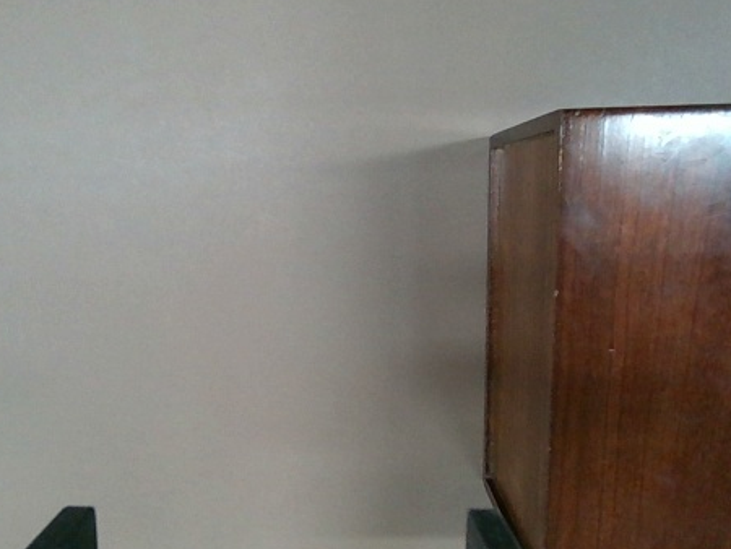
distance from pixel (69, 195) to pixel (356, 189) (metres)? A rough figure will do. My estimate is 0.28 metres.
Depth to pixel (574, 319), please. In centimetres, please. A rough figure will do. Its depth is about 41 centimetres.
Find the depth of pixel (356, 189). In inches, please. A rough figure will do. Roughly 24 inches from the viewpoint.
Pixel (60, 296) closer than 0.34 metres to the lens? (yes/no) No
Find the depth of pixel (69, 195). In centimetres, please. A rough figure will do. It's 60 centimetres away.
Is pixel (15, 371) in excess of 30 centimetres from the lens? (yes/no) Yes
